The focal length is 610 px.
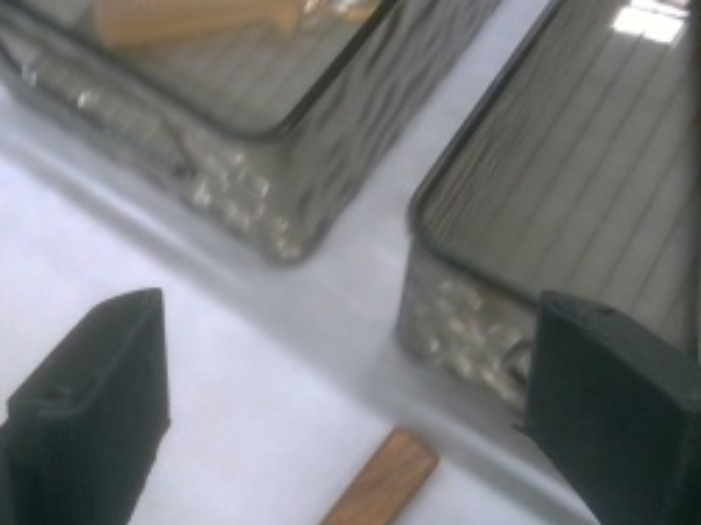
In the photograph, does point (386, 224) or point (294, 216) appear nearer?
point (294, 216)

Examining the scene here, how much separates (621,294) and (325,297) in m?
0.095

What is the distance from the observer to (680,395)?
0.070 metres

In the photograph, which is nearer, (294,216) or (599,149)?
(294,216)

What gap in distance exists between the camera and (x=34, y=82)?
20.2cm

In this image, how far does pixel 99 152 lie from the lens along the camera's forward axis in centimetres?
22.5

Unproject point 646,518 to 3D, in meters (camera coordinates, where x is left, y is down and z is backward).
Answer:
(-0.035, 0.031, -0.075)

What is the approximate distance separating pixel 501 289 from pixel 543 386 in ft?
0.109

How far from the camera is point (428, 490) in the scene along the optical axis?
18.2 centimetres

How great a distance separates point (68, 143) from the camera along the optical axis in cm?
23.2

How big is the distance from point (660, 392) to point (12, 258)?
0.213 meters

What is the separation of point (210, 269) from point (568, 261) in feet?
0.396

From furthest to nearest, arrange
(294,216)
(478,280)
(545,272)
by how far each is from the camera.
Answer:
(545,272)
(294,216)
(478,280)

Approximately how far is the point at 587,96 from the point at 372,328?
11.9 centimetres

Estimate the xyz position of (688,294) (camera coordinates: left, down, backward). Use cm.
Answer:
(-10.7, 1.1, -20.3)

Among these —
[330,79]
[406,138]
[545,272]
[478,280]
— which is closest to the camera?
[478,280]

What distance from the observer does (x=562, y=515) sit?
0.179 metres

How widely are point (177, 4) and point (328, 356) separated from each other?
0.502 ft

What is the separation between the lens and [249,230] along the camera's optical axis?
0.197 m

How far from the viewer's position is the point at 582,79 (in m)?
0.237

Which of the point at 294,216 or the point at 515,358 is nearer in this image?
the point at 515,358

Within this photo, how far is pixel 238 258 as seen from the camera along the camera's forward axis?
21.2 centimetres

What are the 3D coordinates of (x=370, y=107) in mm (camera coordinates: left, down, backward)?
(-5, -46, -183)
